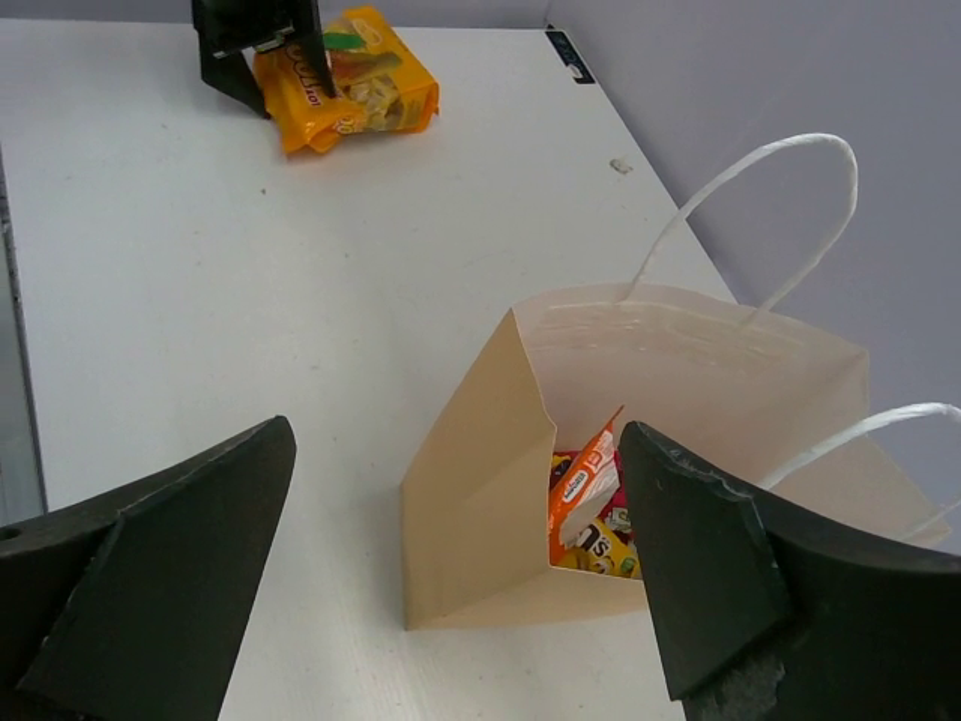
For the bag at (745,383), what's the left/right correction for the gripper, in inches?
6.5 to the right
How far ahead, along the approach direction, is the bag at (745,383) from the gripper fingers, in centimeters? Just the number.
13.6
